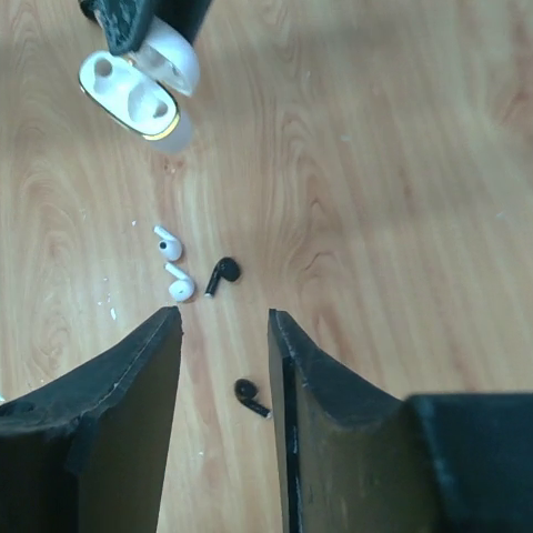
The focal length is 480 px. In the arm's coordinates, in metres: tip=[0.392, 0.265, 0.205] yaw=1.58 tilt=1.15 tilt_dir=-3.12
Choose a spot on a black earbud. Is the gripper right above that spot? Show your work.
Black earbud: pixel (245, 389)
Going straight down, the gripper lands at: (245, 363)
Error right in the image ≈ 0.001 m
Error up in the image ≈ -0.017 m
Image right, in the arm's axes = (cos(yaw), sin(yaw)) = (cos(1.58), sin(1.58)) = (-0.009, 1.000)
Image up, in the arm's axes = (-sin(yaw), cos(yaw)) = (-1.000, -0.009)
Move = error right × image right + error up × image up = 0.001 × (-0.009, 1.000) + (-0.017) × (-1.000, -0.009) = (0.017, 0.001) m
New position = tip + move = (0.392, 0.265) + (0.017, 0.001) = (0.409, 0.266) m
Distance to move = √(0.017² + 0.001²) = 0.017 m
Lined up (within 0.02 m)? 0.017 < 0.02, so yes
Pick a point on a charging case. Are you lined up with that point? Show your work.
Charging case: pixel (124, 82)
Going straight down, the gripper lands at: (245, 363)
Error right in the image ≈ -0.042 m
Error up in the image ≈ 0.099 m
Image right, in the arm's axes = (cos(yaw), sin(yaw)) = (cos(1.58), sin(1.58)) = (-0.009, 1.000)
Image up, in the arm's axes = (-sin(yaw), cos(yaw)) = (-1.000, -0.009)
Move = error right × image right + error up × image up = -0.042 × (-0.009, 1.000) + 0.099 × (-1.000, -0.009) = (-0.099, -0.043) m
New position = tip + move = (0.392, 0.265) + (-0.099, -0.043) = (0.293, 0.222) m
Distance to move = √((-0.099)² + (-0.043)²) = 0.108 m
Lined up (within 0.02 m)? 0.108 ≥ 0.02, so no
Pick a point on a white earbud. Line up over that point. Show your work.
White earbud: pixel (170, 247)
Going straight down, the gripper lands at: (245, 363)
Error right in the image ≈ -0.054 m
Error up in the image ≈ 0.083 m
Image right, in the arm's axes = (cos(yaw), sin(yaw)) = (cos(1.58), sin(1.58)) = (-0.009, 1.000)
Image up, in the arm's axes = (-sin(yaw), cos(yaw)) = (-1.000, -0.009)
Move = error right × image right + error up × image up = -0.054 × (-0.009, 1.000) + 0.083 × (-1.000, -0.009) = (-0.083, -0.055) m
New position = tip + move = (0.392, 0.265) + (-0.083, -0.055) = (0.309, 0.210) m
Distance to move = √((-0.083)² + (-0.055)²) = 0.100 m
Lined up to begin with (within 0.02 m)? 0.100 ≥ 0.02, so no
